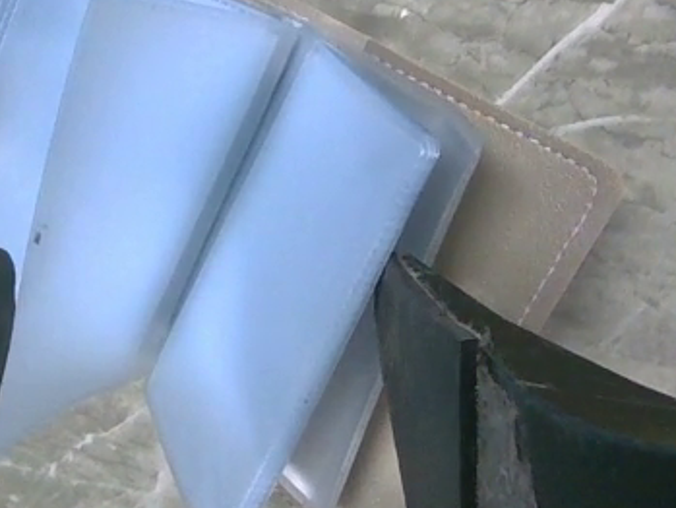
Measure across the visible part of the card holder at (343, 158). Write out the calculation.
Real size ≈ 8.8 cm
Edge pixels: (182, 494), (374, 86)
Size in the image = √((374 − 182)² + (494 − 86)²) = 451 px
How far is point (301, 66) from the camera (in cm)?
16.5
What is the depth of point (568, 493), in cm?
6.8
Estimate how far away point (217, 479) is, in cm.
15.6
